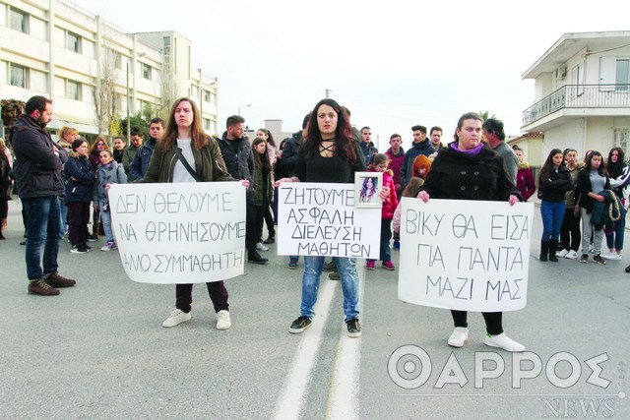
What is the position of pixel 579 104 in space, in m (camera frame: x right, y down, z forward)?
(14.58, -5.81, 28.25)

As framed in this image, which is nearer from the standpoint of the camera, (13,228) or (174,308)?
(174,308)

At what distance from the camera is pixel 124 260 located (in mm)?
4672

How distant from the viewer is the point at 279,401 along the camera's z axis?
10.3ft

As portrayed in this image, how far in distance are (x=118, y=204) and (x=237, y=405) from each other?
7.82 ft

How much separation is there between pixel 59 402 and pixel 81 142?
640 cm

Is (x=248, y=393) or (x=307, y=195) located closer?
(x=248, y=393)

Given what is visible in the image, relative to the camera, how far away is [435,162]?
166 inches

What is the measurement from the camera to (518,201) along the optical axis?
3.96m

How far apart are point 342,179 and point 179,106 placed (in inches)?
61.3

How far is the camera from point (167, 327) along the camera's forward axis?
14.8ft

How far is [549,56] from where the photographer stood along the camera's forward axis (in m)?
30.7

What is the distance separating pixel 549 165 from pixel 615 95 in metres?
23.3

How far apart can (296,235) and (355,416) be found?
5.97 ft

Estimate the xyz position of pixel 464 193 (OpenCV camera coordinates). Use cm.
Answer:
(119, -13, 407)

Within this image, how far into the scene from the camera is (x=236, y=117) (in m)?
7.30

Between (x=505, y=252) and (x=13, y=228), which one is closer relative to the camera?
(x=505, y=252)

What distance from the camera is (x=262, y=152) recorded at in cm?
853

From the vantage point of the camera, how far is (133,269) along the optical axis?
4598 mm

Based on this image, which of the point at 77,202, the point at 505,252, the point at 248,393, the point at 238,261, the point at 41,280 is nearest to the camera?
the point at 248,393

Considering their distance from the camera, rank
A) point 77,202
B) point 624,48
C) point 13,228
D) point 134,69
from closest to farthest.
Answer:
point 77,202
point 13,228
point 624,48
point 134,69

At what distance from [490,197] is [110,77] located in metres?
44.4

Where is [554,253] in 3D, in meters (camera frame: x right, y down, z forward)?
(3.89, 0.70, 8.31)
